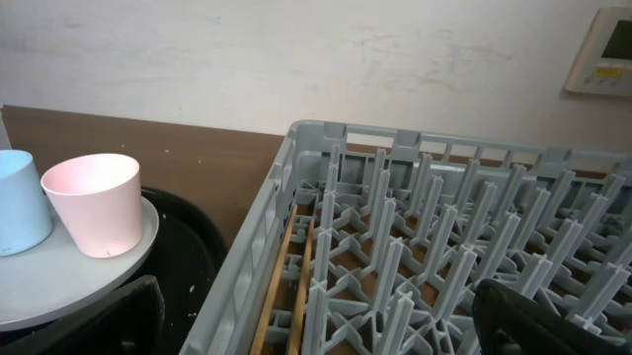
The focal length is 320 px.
> How much farther forward along the gripper's axis is the pink cup seen at (104, 202) than the fingertips? A rough figure will do. Say it as you would aloud.
Seventeen centimetres
> Could you estimate how far the wooden stick seen at (262, 328) is from the fingertips of the gripper? A rough figure will do. Say it as you would aloud.
Eighteen centimetres
> Depth to the light-blue cup seen at (25, 216), please. A rough figure will do. Say it as you would aloud.
Thirty-one centimetres
> If the gripper were to line up with the light-blue cup seen at (25, 216), would it shift left or right?
Left
